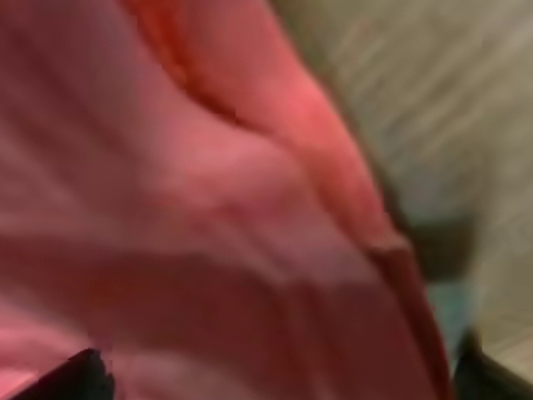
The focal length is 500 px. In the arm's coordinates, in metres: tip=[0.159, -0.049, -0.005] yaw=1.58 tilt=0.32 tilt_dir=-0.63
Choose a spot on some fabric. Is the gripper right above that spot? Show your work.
Fabric: pixel (80, 179)
Spot straight below the gripper: (286, 344)
Gap right in the picture ≈ -0.036 m
Gap up in the picture ≈ 0.035 m
Picture right, in the arm's axes = (cos(yaw), sin(yaw)) = (cos(1.58), sin(1.58)) = (-0.009, 1.000)
Picture up, in the arm's axes = (-sin(yaw), cos(yaw)) = (-1.000, -0.009)
Move = gap right · picture right + gap up · picture up = -0.036 · (-0.009, 1.000) + 0.035 · (-1.000, -0.009) = (-0.035, -0.036) m
Target = tip + move = (0.159, -0.049) + (-0.035, -0.036) = (0.124, -0.085) m
Distance to move = √((-0.035)² + (-0.036)²) = 0.050 m
Lined up (within 0.02 m)? 0.050 ≥ 0.02, so no
